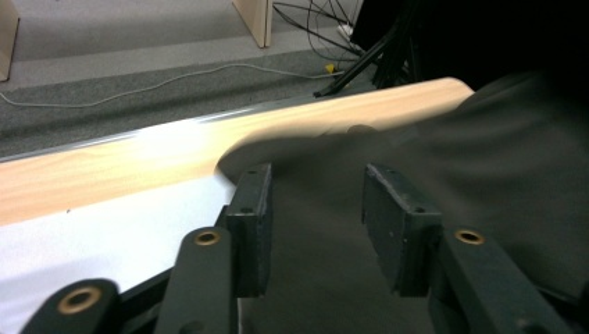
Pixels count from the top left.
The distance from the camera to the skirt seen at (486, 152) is 34.9 cm.
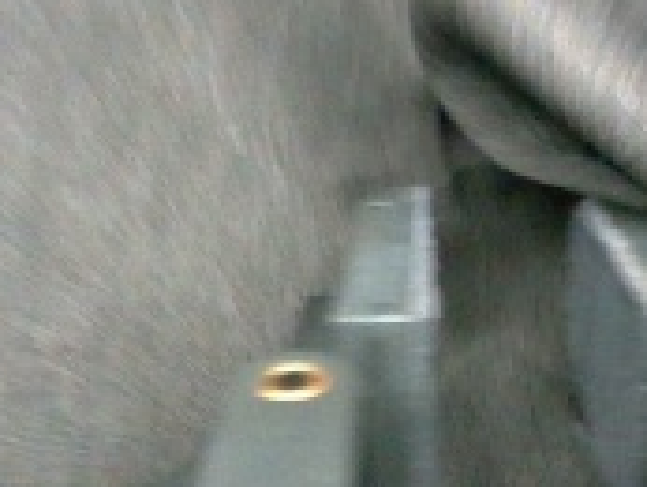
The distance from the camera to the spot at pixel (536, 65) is 8.7 cm.
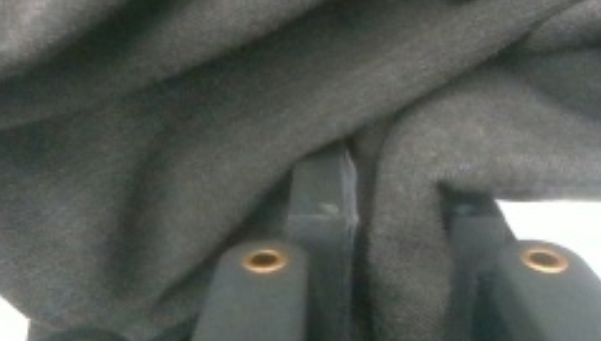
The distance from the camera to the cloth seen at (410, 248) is 8.8 cm.
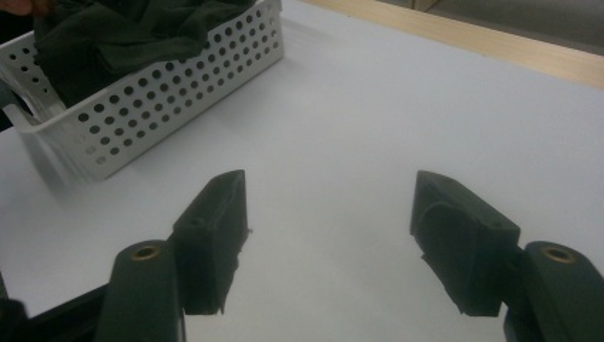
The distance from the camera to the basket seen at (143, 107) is 30.4 cm.
